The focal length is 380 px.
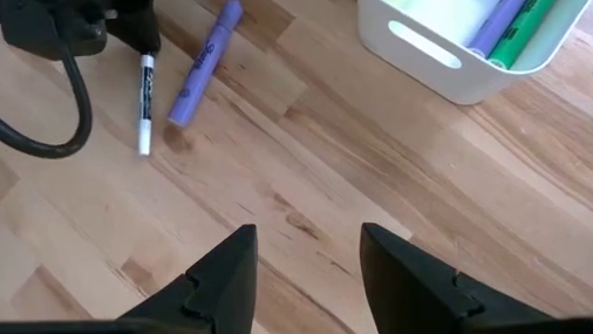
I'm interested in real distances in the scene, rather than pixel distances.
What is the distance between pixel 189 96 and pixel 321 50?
0.398ft

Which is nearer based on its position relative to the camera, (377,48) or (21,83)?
(377,48)

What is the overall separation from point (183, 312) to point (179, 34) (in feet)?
1.094

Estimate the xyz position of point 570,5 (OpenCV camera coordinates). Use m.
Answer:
(0.201, -0.119, 0.291)

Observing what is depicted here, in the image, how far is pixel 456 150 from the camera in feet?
1.031

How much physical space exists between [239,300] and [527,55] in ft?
1.017

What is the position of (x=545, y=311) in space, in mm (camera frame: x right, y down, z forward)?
(185, 108, 289)

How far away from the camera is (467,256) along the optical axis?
0.298m

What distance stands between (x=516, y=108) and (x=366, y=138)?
124 mm

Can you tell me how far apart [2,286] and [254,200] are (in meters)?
0.229

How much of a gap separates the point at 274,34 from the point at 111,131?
0.169 m

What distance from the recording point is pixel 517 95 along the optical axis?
0.321 m

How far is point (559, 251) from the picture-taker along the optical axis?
0.296m

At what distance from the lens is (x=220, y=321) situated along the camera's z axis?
0.063 meters

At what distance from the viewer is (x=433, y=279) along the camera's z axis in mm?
72

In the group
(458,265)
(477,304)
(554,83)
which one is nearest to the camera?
(477,304)

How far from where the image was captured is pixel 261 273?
0.301 metres

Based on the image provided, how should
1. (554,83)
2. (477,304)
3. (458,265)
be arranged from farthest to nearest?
(554,83) → (458,265) → (477,304)

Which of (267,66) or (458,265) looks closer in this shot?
(458,265)

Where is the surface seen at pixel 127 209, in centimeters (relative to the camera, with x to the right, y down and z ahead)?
(-14.5, 3.6, 31.6)

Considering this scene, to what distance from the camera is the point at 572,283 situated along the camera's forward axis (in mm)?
292

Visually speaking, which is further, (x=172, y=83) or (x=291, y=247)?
(x=172, y=83)

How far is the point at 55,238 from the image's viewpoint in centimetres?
31.4
